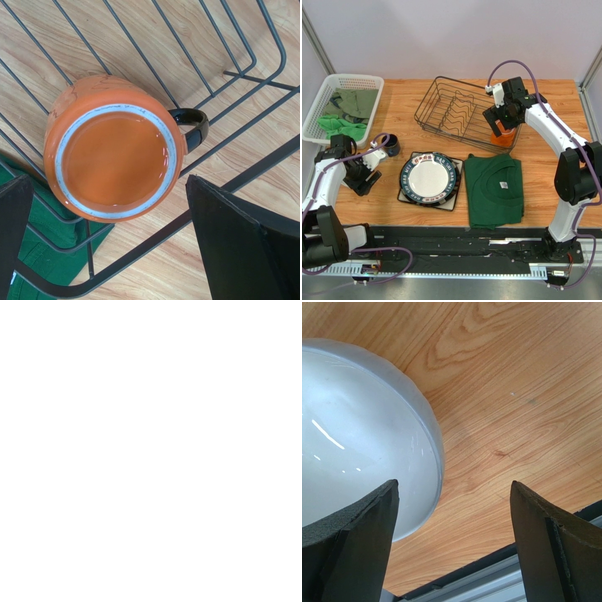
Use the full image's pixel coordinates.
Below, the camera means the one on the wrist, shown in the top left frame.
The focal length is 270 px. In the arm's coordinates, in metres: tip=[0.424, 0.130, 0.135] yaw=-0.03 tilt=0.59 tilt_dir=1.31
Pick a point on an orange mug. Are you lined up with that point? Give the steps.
Orange mug: pixel (117, 156)
Where the gripper would land: (108, 175)
Error right in the image: about 0.006 m
Error up in the image: about 0.011 m
Image right, in the arm's axes = (cos(yaw), sin(yaw)) = (cos(-0.03), sin(-0.03)) = (1.000, -0.030)
Image up, in the arm's axes = (-sin(yaw), cos(yaw)) = (0.030, 1.000)
Move = error right * image right + error up * image up = 0.006 * (1.000, -0.030) + 0.011 * (0.030, 1.000) = (0.006, 0.011) m
New position = tip + move = (0.424, 0.130) + (0.006, 0.011) = (0.430, 0.141) m
Length of the move = sqrt(0.006^2 + 0.011^2) = 0.013 m
Lined up (within 0.02 m)? 0.013 < 0.02, so yes
